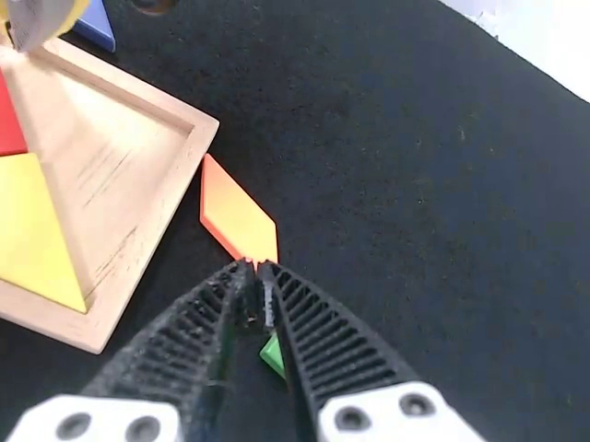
Prompt: I'd like the distance from the camera to the orange parallelogram near column 238, row 220. No need to be exact.
Response: 8 in

Prompt: Work out how far the spot at column 266, row 31 is from the camera's viewpoint. No need to be exact.
Response: 11 in

Prompt: Estimate the distance that separates the spot at column 569, row 424 and the orange parallelogram near column 238, row 220. No need to be exact.
Response: 8 in

Prompt: What is the distance between the camera and the spot at column 497, row 238? No need to be exact.
Response: 11 in

Prompt: How far into the scene is the spot at column 573, row 323, counting from the camera? No need to be exact.
Response: 10 in

Prompt: camera to the spot at column 410, row 330 distance pls
No need to be exact.
Response: 8 in

Prompt: The spot at column 569, row 424 is how far from the camera? No need to be exact.
Response: 9 in

Prompt: please estimate depth for the spot at column 560, row 295
No need to be exact.
Response: 11 in

